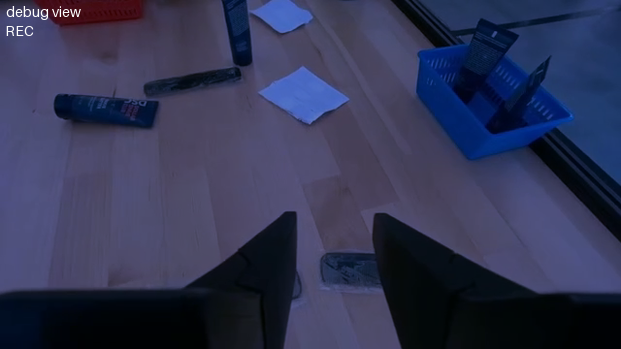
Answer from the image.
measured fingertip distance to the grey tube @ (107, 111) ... 36 centimeters.
